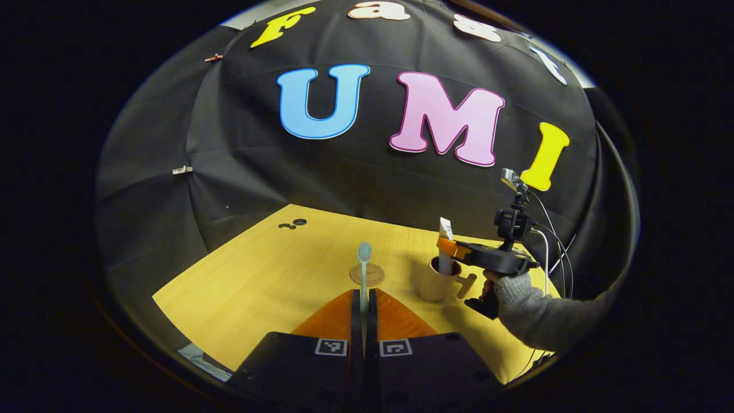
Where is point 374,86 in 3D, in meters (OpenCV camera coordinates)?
(0.021, -0.441, 0.449)

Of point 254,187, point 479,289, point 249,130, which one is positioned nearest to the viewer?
point 479,289

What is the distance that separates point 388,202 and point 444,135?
1.097 feet

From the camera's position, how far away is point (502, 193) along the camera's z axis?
54.3 cm

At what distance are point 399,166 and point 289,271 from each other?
19.20 inches

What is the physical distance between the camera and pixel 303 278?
1.323 feet

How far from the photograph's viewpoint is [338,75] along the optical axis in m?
0.433

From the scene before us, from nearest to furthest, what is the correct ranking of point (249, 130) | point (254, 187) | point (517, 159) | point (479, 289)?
point (479, 289), point (517, 159), point (249, 130), point (254, 187)

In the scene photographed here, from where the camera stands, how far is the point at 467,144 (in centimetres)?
49.0

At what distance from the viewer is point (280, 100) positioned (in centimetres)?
49.3

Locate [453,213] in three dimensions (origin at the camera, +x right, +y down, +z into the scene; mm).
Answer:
(321, 9, 633)

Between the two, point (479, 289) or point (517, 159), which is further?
point (517, 159)

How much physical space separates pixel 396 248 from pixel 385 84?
602 mm

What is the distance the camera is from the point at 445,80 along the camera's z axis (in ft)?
1.295

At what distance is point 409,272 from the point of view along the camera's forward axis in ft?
1.547

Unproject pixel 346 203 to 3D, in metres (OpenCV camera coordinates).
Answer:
(-0.081, -0.036, 0.711)

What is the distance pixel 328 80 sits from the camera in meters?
0.447

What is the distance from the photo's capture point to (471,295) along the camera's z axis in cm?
38.3

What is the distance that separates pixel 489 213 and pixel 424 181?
1.001 ft

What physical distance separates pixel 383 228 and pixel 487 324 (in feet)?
1.698

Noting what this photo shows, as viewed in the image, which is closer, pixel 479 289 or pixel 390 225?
pixel 479 289

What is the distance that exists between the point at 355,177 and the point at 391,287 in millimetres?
426

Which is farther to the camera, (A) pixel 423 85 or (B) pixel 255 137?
(B) pixel 255 137
